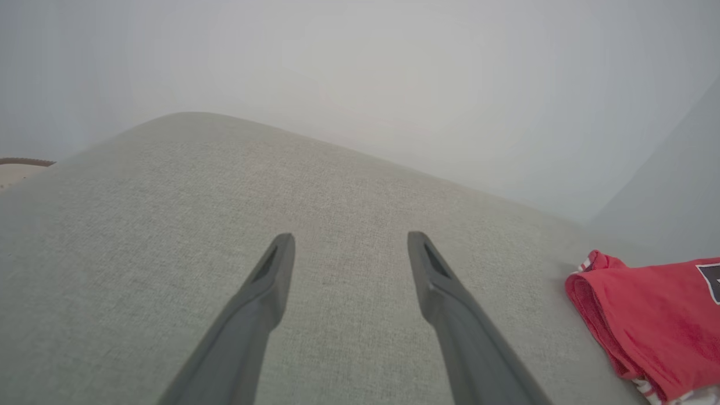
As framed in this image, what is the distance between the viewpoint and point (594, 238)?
45.0 centimetres

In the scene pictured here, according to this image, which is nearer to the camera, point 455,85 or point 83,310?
point 83,310

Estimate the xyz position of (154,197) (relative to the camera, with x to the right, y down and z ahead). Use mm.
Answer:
(-196, -5, 266)

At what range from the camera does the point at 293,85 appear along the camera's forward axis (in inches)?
25.22

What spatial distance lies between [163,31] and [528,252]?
0.805 m

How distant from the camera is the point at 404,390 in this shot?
185 mm

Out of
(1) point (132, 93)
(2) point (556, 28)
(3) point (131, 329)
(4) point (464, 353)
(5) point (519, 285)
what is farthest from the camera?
(1) point (132, 93)

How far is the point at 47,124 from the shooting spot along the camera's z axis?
66.4 centimetres

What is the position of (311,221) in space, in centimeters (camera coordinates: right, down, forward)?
(-4.9, 1.9, 28.7)

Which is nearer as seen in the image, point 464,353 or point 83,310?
point 464,353

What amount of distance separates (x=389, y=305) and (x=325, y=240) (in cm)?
8.5

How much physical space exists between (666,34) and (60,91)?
4.438 ft

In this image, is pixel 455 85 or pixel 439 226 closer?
pixel 439 226

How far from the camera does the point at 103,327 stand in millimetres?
167

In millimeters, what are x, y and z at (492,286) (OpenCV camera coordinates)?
(132, 84, 280)

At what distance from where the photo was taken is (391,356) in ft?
0.656

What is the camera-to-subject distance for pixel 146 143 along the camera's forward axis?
0.349m

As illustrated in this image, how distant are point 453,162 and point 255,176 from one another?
0.516 metres

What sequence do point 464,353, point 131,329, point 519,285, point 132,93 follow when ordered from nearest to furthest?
point 464,353 < point 131,329 < point 519,285 < point 132,93

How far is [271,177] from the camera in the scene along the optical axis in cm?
33.4

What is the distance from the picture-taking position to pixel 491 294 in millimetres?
272

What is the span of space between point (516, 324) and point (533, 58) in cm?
56.0

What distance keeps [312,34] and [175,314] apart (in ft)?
1.905
